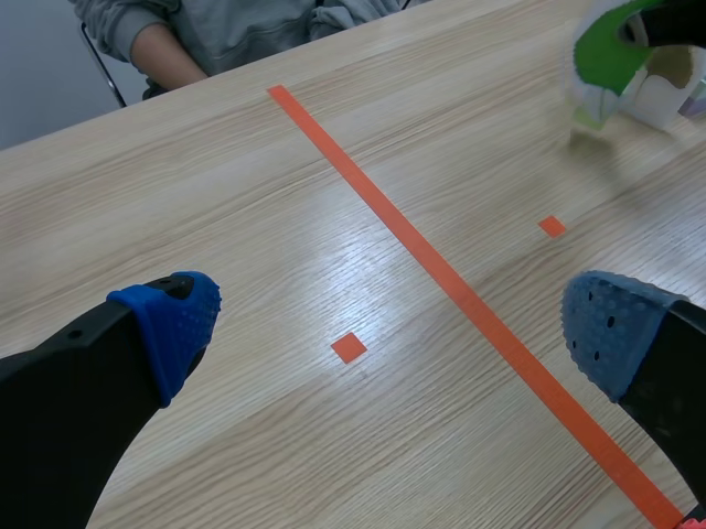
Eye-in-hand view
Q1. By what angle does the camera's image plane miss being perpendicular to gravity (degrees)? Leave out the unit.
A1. 33

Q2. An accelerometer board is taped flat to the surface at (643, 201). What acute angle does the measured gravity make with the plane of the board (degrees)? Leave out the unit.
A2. 90

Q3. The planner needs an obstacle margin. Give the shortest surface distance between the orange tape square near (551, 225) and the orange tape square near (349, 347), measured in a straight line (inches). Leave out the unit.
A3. 8

